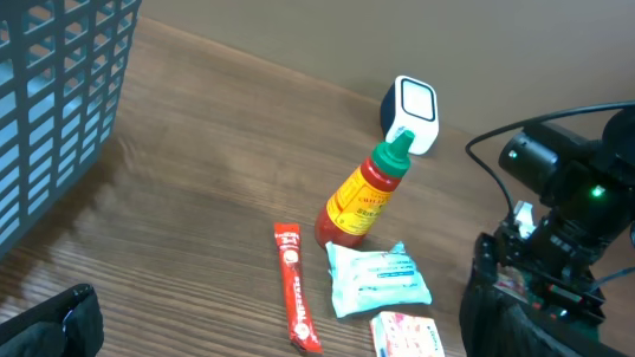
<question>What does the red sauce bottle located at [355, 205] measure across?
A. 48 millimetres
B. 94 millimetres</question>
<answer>A. 48 millimetres</answer>
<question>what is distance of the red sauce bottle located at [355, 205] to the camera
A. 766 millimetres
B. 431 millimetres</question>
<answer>B. 431 millimetres</answer>
